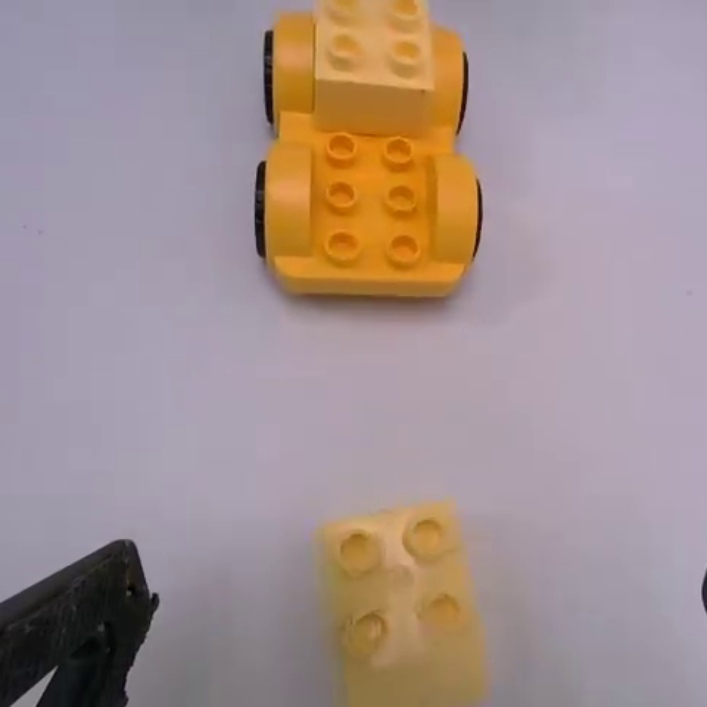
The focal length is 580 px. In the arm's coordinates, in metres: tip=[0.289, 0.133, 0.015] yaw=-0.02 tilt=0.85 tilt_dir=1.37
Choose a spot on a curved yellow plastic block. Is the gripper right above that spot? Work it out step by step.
Curved yellow plastic block: at (407, 637)
Spot straight below the gripper: (396, 578)
Offset right in the picture: about 0.002 m
Offset up in the picture: about -0.012 m
Picture right, in the arm's axes = (cos(yaw), sin(yaw)) = (cos(-0.02), sin(-0.02)) = (1.000, -0.020)
Picture up, in the arm's axes = (-sin(yaw), cos(yaw)) = (0.020, 1.000)
Move = offset right * picture right + offset up * picture up = 0.002 * (1.000, -0.020) + (-0.012) * (0.020, 1.000) = (0.002, -0.012) m
Target = tip + move = (0.289, 0.133) + (0.002, -0.012) = (0.291, 0.121) m
Length of the move = sqrt(0.002^2 + (-0.012)^2) = 0.012 m
Lined up (within 0.02 m)? 0.012 < 0.02, so yes
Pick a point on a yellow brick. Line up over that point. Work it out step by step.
Yellow brick: at (373, 65)
Spot straight below the gripper: (396, 578)
Offset right in the picture: about -0.011 m
Offset up in the picture: about 0.128 m
Picture right, in the arm's axes = (cos(yaw), sin(yaw)) = (cos(-0.02), sin(-0.02)) = (1.000, -0.020)
Picture up, in the arm's axes = (-sin(yaw), cos(yaw)) = (0.020, 1.000)
Move = offset right * picture right + offset up * picture up = -0.011 * (1.000, -0.020) + 0.128 * (0.020, 1.000) = (-0.008, 0.128) m
Target = tip + move = (0.289, 0.133) + (-0.008, 0.128) = (0.281, 0.261) m
Length of the move = sqrt((-0.008)^2 + 0.128^2) = 0.128 m
Lined up already (within 0.02 m)? 0.128 >= 0.02, so no
